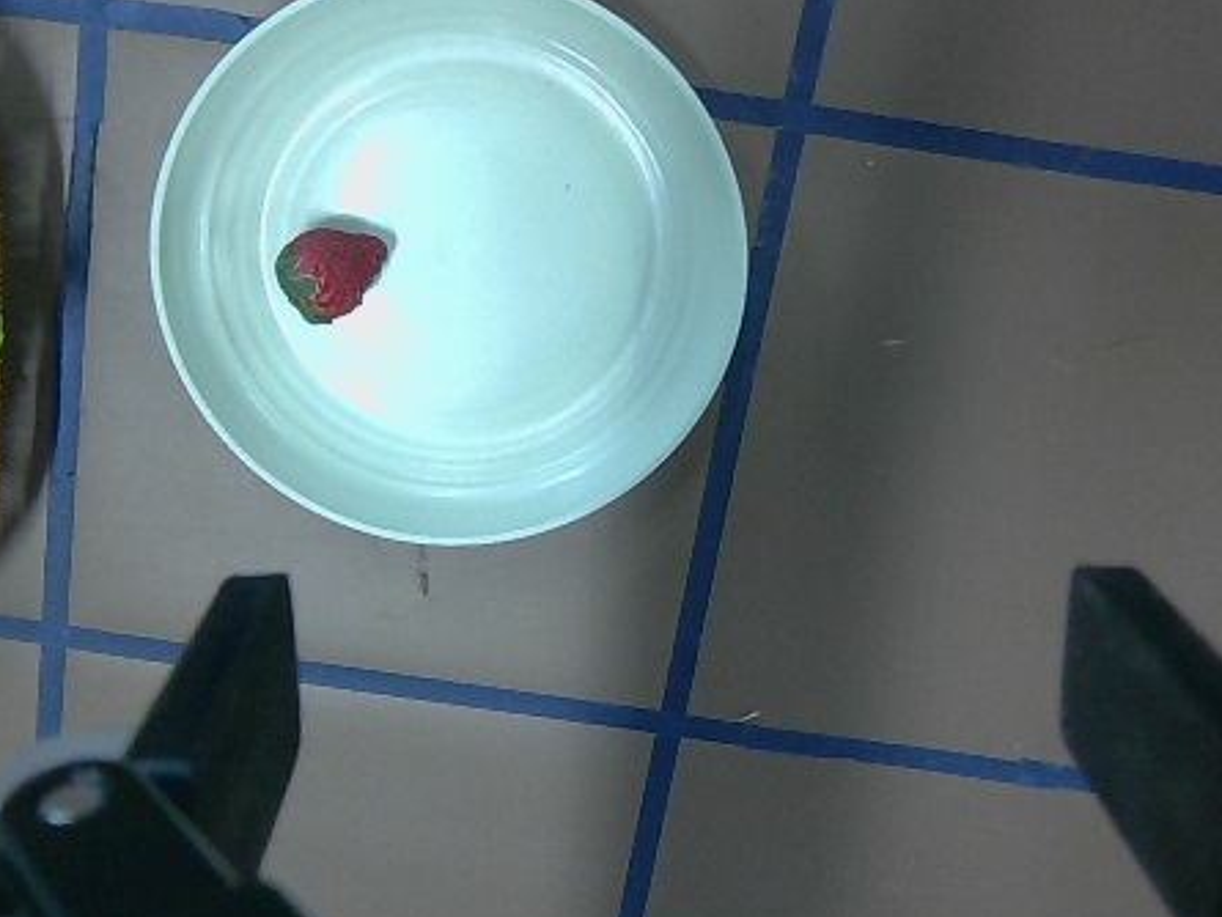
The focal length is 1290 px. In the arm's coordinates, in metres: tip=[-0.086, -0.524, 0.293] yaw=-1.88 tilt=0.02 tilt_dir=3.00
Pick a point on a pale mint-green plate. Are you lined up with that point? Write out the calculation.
Pale mint-green plate: pixel (468, 113)
Going straight down, the gripper lands at: (634, 213)
Gap right in the image ≈ -0.056 m
Gap up in the image ≈ 0.035 m
Image right, in the arm's axes = (cos(yaw), sin(yaw)) = (cos(-1.88), sin(-1.88)) = (-0.304, -0.953)
Image up, in the arm's axes = (-sin(yaw), cos(yaw)) = (0.953, -0.304)
Move = gap right · image right + gap up · image up = -0.056 · (-0.304, -0.953) + 0.035 · (0.953, -0.304) = (0.050, 0.043) m
Goal = tip + move = (-0.086, -0.524) + (0.050, 0.043) = (-0.036, -0.481) m
Distance to move = √(0.050² + 0.043²) = 0.066 m
Lined up (within 0.02 m)? 0.066 ≥ 0.02, so no
